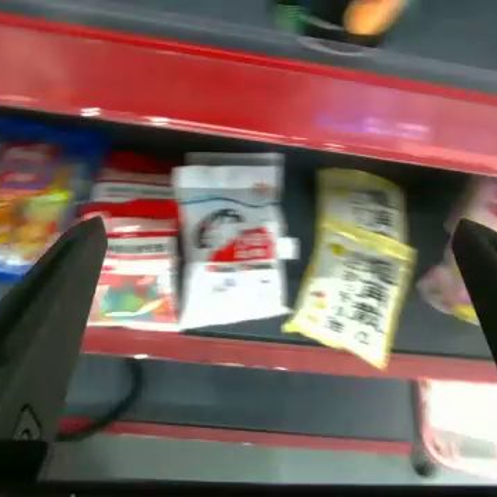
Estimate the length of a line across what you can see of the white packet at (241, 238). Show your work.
Actual span ≈ 13.1 cm
Endpoints: (182, 241), (280, 237)
Span in the image = √((280 − 182)² + (241 − 237)²) = 98 px
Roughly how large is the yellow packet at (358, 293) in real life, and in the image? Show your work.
Actual span ≈ 13.8 cm
Endpoints: (305, 274), (400, 308)
Span in the image = √((400 − 305)² + (308 − 274)²) = 101 px
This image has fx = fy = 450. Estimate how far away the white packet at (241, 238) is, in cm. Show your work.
Depth = focal length × actual span ÷ span in the image = 450 × 13.1 ÷ 98 = 60.2 cm
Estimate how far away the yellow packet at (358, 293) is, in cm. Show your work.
Depth = focal length × actual span ÷ span in the image = 450 × 13.8 ÷ 101 = 61.5 cm
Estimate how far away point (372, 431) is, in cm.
93.8
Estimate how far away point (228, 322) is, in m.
0.581
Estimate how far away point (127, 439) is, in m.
0.894
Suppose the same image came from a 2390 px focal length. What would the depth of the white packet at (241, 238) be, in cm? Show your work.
Depth = focal length × actual span ÷ span in the image = 2390 × 13.1 ÷ 98 = 319.5 cm
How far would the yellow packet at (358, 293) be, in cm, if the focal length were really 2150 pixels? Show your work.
Depth = focal length × actual span ÷ span in the image = 2150 × 13.8 ÷ 101 = 293.8 cm
